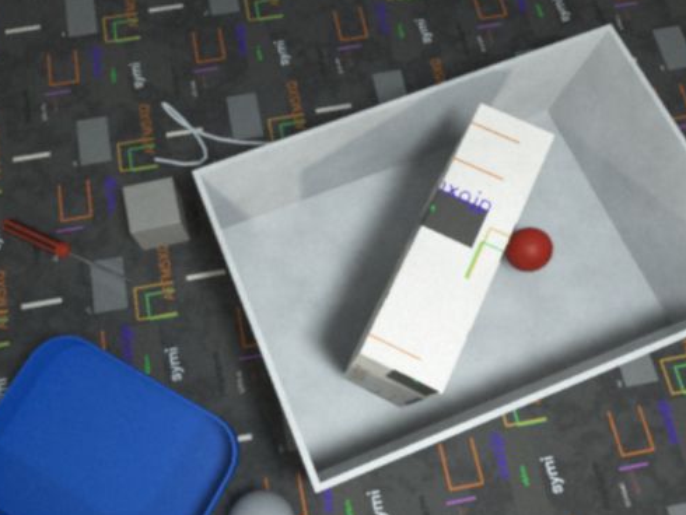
**What is the depth value of the box at pixel x=450, y=260, in m? Just the number.**
0.392

**What is the depth value of the tray at pixel x=98, y=470, in m? Just the number.**
0.451

**What is the depth value of the ball at pixel x=528, y=249, in m? Just the number.**
0.516

